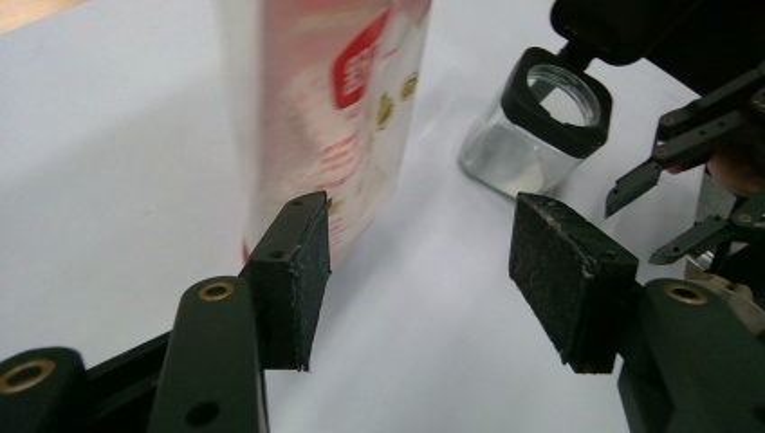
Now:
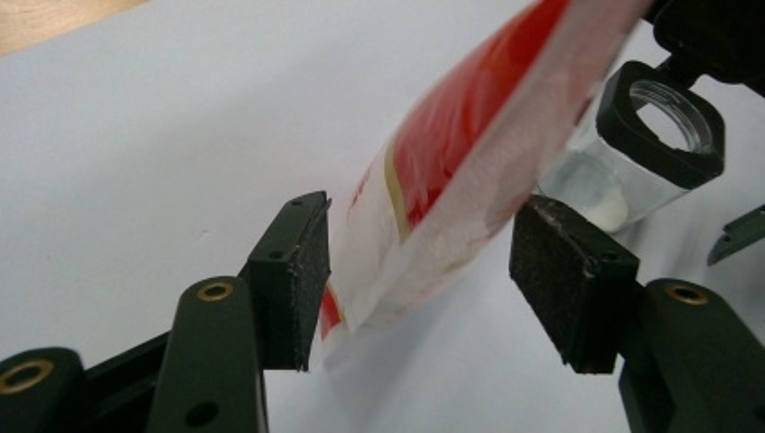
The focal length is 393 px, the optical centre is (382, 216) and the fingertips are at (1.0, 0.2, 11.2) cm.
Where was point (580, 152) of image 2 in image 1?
[495, 132]
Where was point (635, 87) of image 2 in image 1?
[536, 70]
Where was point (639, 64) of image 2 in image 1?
[539, 49]
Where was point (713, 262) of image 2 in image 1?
[608, 215]
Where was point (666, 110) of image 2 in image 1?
[567, 91]
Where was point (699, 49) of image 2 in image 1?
[590, 36]
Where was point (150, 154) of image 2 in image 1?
[92, 145]
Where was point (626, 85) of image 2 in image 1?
[526, 69]
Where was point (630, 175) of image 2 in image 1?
[543, 151]
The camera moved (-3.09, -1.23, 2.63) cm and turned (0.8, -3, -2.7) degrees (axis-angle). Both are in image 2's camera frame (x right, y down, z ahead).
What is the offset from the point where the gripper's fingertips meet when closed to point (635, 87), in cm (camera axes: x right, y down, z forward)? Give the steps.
Same point in image 1: (536, 70)
Lens distortion: small
Without the rotation = (536, 70) rotated by (-0.8, 3, 2.7) degrees = (566, 81)
Disparity in x = 566 − 635 = -69 px
Pixels from centre = 566 − 382 = 184 px
Depth = (focal length × move right − pixels from centre × move ahead) / disparity = (393 × (-3.09) − 184 × 2.63) / (-69) = (-1214.37 − 483.92) / (-69) = -1698.29 / (-69) = 24.6 cm
Right of the camera ≈ 16.1 cm
Down from the camera ≈ -8.2 cm
From the fingertips = (right, down, depth) − fingertips = (16.1, -8.2, 24.6) − (1.0, 0.2, 11.2) = (15.1, -8.4, 13.4) cm
Between the fingers? no
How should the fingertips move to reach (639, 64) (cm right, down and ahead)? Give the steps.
Same point in image 1: (539, 49)
Lens distortion: small
Without the rotation = (539, 49) rotated by (-0.8, 3, 2.7) degrees = (570, 60)
Disparity in x = 570 − 639 = -69 px
Pixels from centre = 570 − 382 = 188 px
Depth = (focal length × move right − pixels from centre × move ahead) / disparity = (393 × (-3.09) − 188 × 2.63) / (-69) = (-1214.37 − 494.44) / (-69) = -1708.81 / (-69) = 24.8 cm
Right of the camera ≈ 16.4 cm
Down from the camera ≈ -9.8 cm
From the fingertips = (right, down, depth) − fingertips = (16.4, -9.8, 24.8) − (1.0, 0.2, 11.2) = (15.4, -10.0, 13.6) cm
Between the fingers? no
